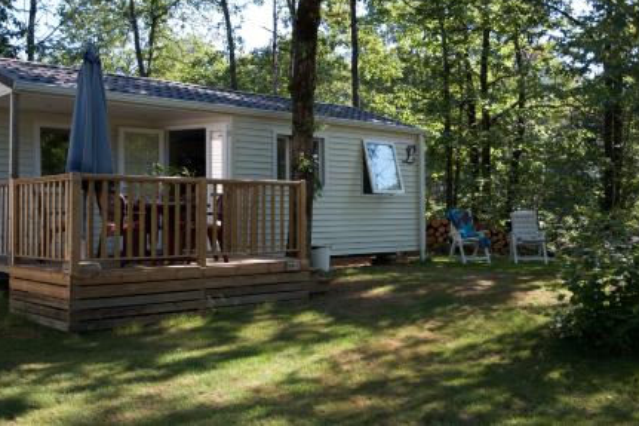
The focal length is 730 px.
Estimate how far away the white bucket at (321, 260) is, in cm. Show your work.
Edges: (320, 245), (320, 271)
Actual size: about 35.1 cm
Size in pixels = 271 - 245 = 26 px
Distance from the camera = focal length * actual size / size in pixels = 730 * 35.1 / 26 = 985.5 cm
